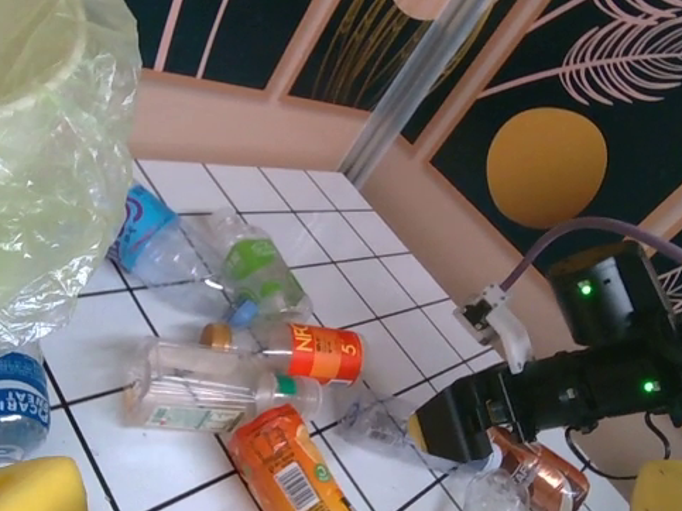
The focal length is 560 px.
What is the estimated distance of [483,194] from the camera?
88.8 cm

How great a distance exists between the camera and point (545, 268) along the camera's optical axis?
2.737 feet

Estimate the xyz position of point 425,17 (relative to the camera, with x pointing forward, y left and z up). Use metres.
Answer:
(0.858, -0.129, 0.359)

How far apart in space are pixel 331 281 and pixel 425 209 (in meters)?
0.302

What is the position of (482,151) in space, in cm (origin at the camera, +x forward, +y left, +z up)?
(88.6, -22.3, 16.3)

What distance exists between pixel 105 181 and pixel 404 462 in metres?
0.468

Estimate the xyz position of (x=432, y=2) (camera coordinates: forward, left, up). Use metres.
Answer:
(0.839, -0.136, 0.374)

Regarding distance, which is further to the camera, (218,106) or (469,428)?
(218,106)

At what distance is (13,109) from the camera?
0.142 m

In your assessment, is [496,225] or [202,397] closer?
[202,397]

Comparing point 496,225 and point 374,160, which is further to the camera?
point 374,160

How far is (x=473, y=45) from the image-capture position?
2.887 ft

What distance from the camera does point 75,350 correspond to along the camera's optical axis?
0.448m

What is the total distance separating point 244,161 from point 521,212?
1.397 feet

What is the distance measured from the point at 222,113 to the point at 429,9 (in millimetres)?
359

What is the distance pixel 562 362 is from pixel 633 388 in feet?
0.178

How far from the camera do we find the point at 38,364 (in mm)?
366

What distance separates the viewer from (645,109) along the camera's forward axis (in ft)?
2.414

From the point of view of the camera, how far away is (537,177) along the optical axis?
83.5cm

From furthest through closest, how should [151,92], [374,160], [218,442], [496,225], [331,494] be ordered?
[374,160], [496,225], [151,92], [218,442], [331,494]

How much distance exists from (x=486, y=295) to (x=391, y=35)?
0.516m

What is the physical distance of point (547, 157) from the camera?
0.824 metres

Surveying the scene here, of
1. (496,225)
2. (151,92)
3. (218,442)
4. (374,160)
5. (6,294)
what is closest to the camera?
(6,294)
